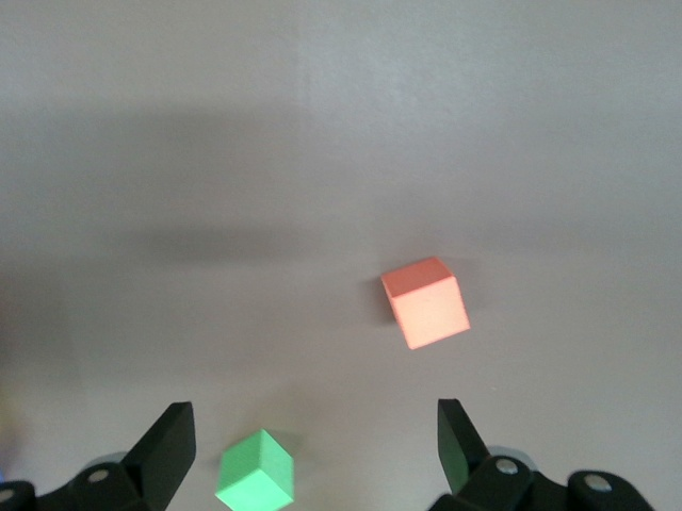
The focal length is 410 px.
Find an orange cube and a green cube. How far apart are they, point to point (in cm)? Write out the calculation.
Orange cube: at (426, 302), depth: about 38.9 cm
Green cube: at (257, 470), depth: about 43.7 cm
Difference across the image: about 25.1 cm
Depth difference = 43.7 - 38.9 = 4.8 cm
Total distance = sqrt(difference across the image^2 + depth difference^2) = sqrt(25.1^2 + 4.8^2) = 25.6 cm
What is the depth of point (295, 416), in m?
0.489
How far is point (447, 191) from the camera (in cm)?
41.3
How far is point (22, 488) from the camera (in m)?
0.097
